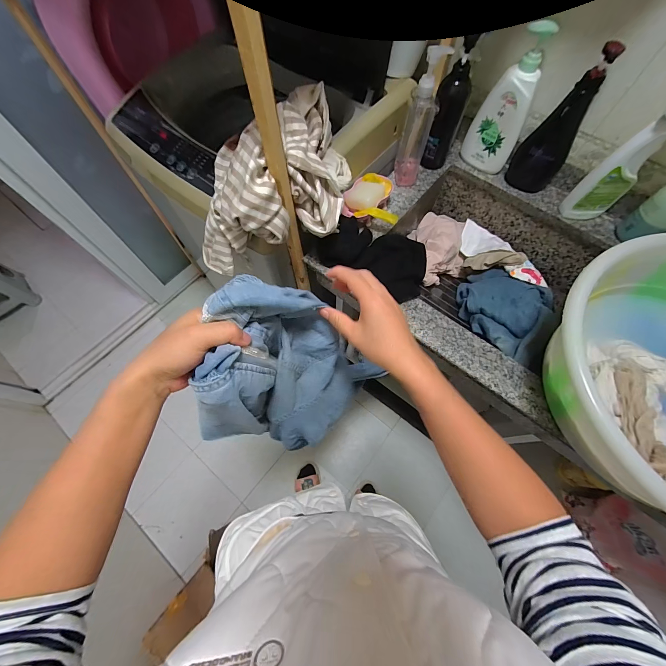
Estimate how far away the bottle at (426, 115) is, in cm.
64.2
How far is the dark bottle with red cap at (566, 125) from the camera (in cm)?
62.2
